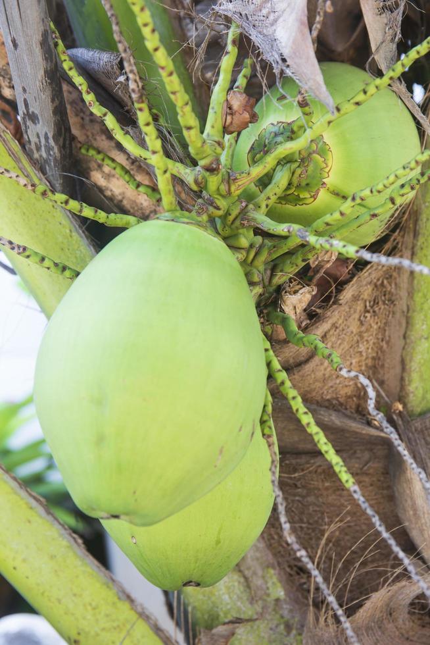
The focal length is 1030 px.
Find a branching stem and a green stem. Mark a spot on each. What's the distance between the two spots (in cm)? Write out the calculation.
Branching stem: pixel (221, 89), depth ≈ 86.7 cm
Green stem: pixel (108, 115), depth ≈ 87.6 cm
Offset across the image ≈ 9.8 cm
Depth offset = 87.6 - 86.7 = 0.9 cm
Straight-line distance = sqrt(offset across the image^2 + depth offset^2) = sqrt(9.8^2 + 0.9^2) = 9.8 cm
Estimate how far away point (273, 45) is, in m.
0.853
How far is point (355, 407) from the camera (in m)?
1.160
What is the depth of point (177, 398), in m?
0.747
